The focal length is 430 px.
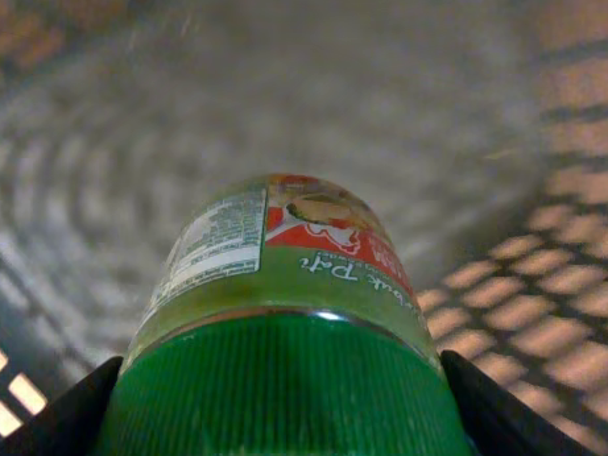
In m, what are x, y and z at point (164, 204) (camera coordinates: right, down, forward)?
(-0.084, -0.014, 0.255)

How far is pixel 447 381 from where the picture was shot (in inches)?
3.28

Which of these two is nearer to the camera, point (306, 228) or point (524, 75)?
point (306, 228)

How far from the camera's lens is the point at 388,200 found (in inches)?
11.00

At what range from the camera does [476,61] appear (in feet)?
0.855

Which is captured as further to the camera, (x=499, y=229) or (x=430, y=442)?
(x=499, y=229)

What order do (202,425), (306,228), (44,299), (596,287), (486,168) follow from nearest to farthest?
1. (202,425)
2. (306,228)
3. (596,287)
4. (44,299)
5. (486,168)

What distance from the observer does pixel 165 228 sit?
0.259m

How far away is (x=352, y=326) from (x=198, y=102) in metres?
0.206

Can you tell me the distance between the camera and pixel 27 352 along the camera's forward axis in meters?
0.255

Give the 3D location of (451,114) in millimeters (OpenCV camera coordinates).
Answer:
(92, -71, 270)

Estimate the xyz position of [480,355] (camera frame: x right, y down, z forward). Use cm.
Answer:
(9.1, 6.6, 22.4)

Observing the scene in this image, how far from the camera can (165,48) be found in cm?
23.1

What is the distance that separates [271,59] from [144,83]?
0.237 ft

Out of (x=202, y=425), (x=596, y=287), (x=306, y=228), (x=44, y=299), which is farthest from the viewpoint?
(x=44, y=299)

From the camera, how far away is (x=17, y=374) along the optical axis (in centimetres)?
24.6

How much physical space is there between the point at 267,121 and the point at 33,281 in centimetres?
17.2

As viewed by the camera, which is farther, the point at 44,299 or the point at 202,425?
the point at 44,299

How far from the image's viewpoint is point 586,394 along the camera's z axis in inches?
7.23

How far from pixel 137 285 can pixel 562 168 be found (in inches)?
10.88

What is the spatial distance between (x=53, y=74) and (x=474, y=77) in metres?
0.241

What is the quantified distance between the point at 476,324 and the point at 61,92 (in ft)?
0.859

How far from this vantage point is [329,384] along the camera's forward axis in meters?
0.062
